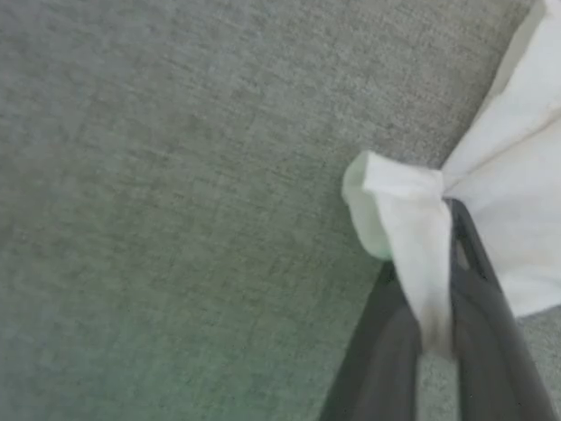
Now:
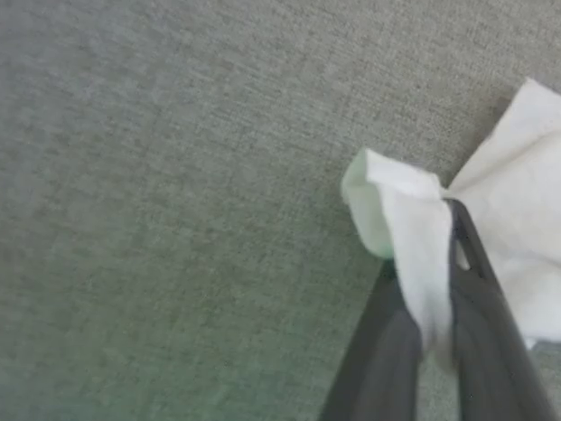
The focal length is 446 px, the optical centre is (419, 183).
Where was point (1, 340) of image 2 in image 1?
[198, 215]
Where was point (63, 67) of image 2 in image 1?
out of view
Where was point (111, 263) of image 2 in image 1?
[298, 151]
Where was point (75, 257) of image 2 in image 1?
[266, 141]
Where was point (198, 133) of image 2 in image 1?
[379, 27]
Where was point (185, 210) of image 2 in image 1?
[365, 105]
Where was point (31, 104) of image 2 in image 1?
out of view
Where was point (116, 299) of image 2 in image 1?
[302, 186]
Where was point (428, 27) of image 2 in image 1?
out of view
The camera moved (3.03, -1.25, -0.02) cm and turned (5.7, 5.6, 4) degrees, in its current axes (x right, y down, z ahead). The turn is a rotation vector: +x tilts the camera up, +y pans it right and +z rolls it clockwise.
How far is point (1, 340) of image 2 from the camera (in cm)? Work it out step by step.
Same point in image 1: (198, 215)
Lens distortion: too large to triangulate
Depth by eye ≈ 8.6 cm
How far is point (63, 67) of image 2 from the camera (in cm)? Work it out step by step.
Same point in image 1: out of view, so can't triangulate
Depth by eye ≈ 9.4 cm
